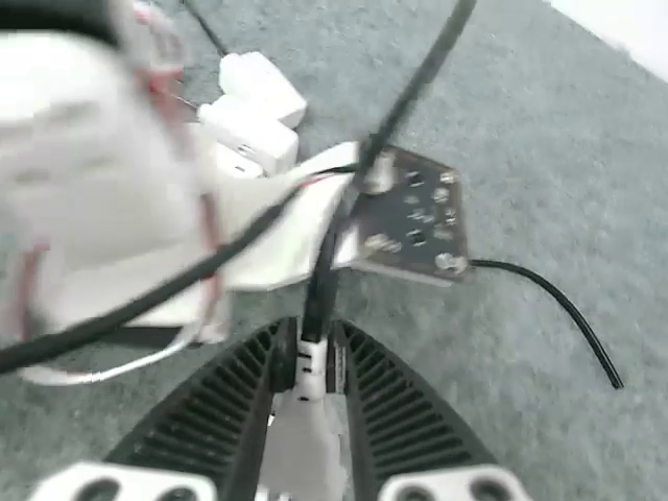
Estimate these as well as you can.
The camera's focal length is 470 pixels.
Looking at this picture, how long is the white plug at x=248, y=77? Tell me briefly.
Answer:
Around 5.7 cm, longest side.
Say the depth of the white plug at x=248, y=77. Tell me briefly.
Answer:
27.7 cm, roughly.
